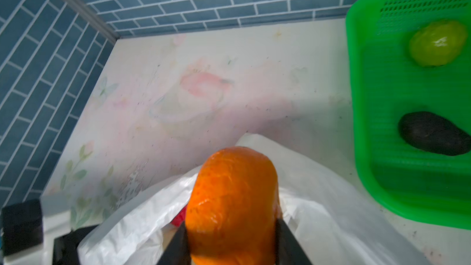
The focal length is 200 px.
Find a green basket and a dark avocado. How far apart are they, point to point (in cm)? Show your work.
Green basket: at (434, 188), depth ≈ 31.5 cm
Dark avocado: at (427, 130), depth ≈ 30.5 cm
Gap in the image plane ≈ 9.2 cm
Depth gap = 31.5 - 30.5 = 1.0 cm
Straight-line distance = √(gap in the image plane² + depth gap²) = √(9.2² + 1.0²) = 9.3 cm
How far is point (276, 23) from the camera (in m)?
0.565
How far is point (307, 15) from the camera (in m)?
0.543
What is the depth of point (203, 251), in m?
0.078
